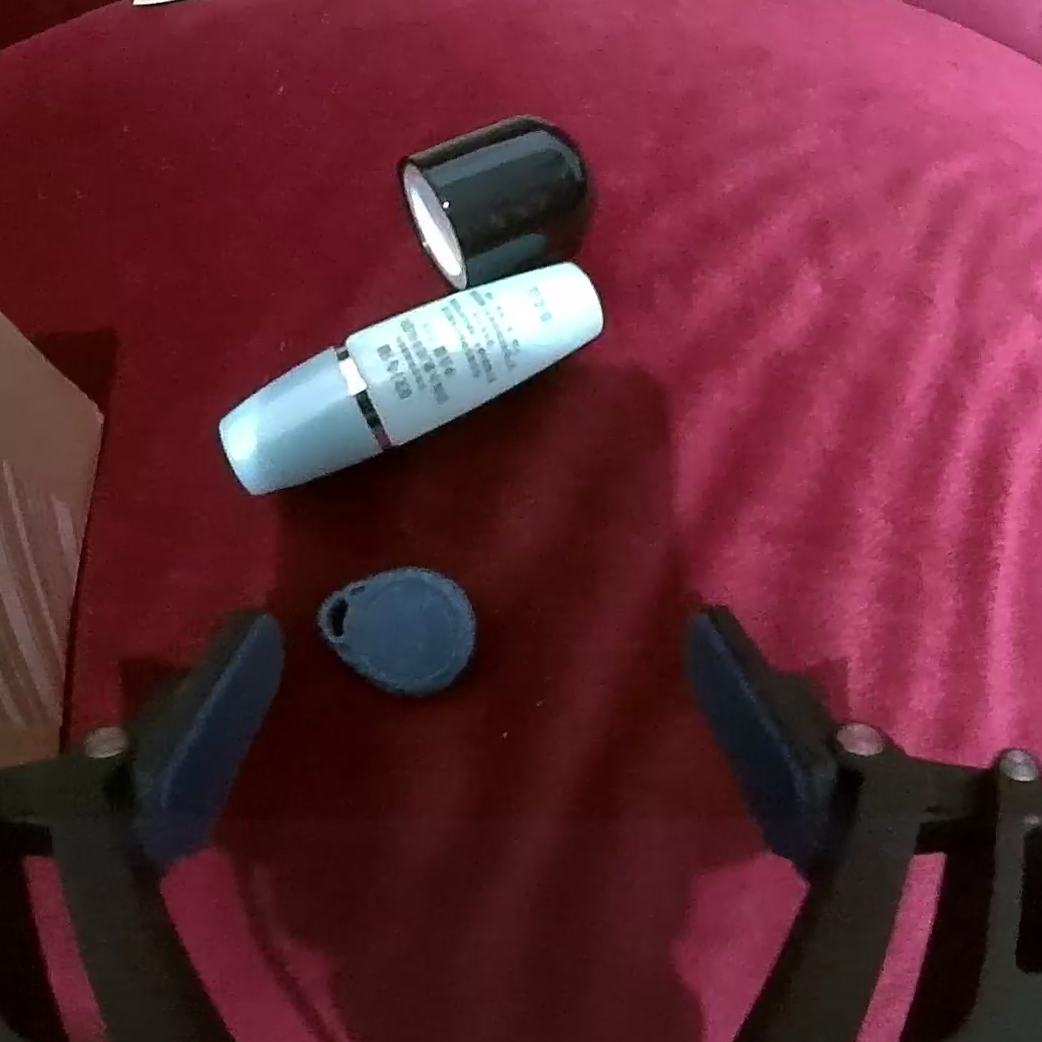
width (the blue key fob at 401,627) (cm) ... 3
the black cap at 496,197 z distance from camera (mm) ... 129
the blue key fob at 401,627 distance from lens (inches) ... 5
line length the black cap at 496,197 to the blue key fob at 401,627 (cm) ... 9
